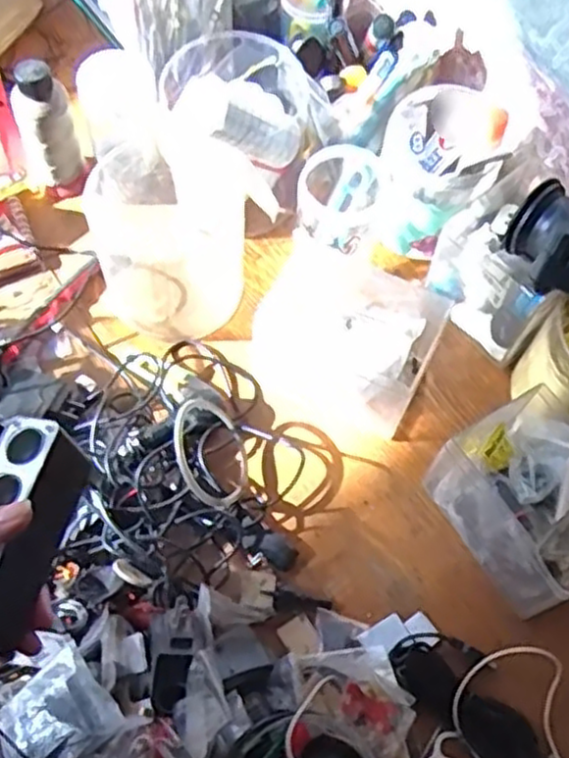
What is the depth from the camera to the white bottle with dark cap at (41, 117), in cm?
68.7
